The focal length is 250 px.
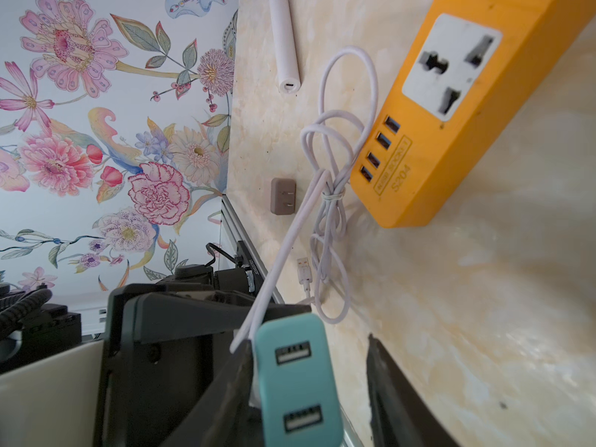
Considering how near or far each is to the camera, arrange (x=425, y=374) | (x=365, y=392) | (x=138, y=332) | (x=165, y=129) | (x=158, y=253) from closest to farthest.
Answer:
(x=138, y=332) → (x=425, y=374) → (x=365, y=392) → (x=165, y=129) → (x=158, y=253)

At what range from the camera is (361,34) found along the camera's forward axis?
191 millimetres

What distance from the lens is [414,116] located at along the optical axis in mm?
117

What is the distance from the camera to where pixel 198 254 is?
746 mm

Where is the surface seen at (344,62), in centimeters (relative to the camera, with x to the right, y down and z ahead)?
(4.1, -13.1, 21.2)

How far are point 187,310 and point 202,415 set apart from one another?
0.184 feet

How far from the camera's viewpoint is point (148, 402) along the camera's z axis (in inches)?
4.56

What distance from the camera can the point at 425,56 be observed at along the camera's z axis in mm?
110

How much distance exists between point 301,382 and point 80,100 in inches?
26.39

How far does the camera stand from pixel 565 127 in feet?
0.305

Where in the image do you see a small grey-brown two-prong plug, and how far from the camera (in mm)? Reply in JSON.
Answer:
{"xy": [283, 195], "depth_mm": 304}

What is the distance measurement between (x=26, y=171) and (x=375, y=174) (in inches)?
27.68

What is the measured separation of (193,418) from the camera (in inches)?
2.53

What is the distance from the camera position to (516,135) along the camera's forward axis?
108 mm

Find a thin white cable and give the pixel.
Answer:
[328,186]

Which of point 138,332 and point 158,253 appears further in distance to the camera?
point 158,253

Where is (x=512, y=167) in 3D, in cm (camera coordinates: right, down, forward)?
(9.9, -2.4, 10.9)

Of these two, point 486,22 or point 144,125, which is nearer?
point 486,22

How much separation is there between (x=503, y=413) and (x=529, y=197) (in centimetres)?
9.8
